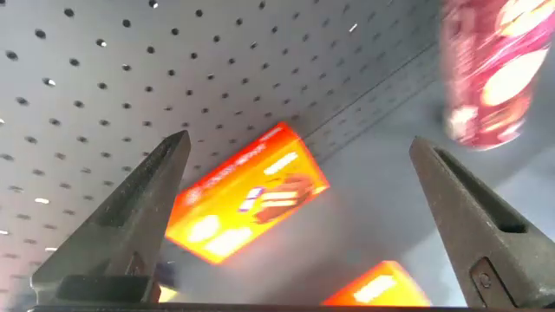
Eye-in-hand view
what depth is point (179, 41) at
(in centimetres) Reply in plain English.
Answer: Seen from the camera, point (179, 41) lies at a depth of 23.5 centimetres.
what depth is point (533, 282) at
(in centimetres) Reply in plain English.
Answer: Seen from the camera, point (533, 282) lies at a depth of 6.3 centimetres.
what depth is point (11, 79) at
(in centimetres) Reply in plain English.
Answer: Seen from the camera, point (11, 79) lies at a depth of 20.3 centimetres.
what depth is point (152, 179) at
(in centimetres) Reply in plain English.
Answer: Seen from the camera, point (152, 179) lies at a depth of 9.2 centimetres.
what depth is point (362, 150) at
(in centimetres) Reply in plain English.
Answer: Seen from the camera, point (362, 150) lies at a depth of 37.5 centimetres.
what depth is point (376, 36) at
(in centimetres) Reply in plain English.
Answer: Seen from the camera, point (376, 36) lies at a depth of 31.5 centimetres.
